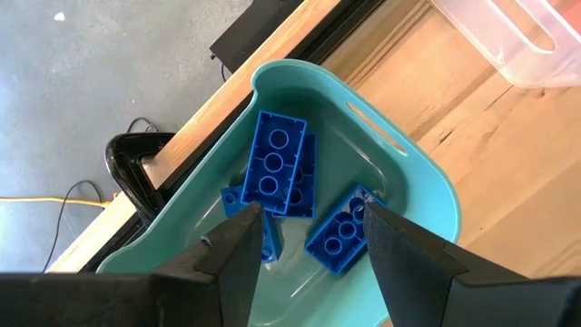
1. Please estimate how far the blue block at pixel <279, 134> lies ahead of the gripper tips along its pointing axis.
Approximately 9.5 cm.
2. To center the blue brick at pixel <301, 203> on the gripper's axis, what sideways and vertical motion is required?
Left: 0.4 cm / down: 4.6 cm.
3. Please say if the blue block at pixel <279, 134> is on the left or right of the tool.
Left.
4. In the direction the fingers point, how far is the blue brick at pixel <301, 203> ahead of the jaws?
Approximately 10.0 cm.
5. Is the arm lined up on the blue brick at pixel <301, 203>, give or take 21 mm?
No.
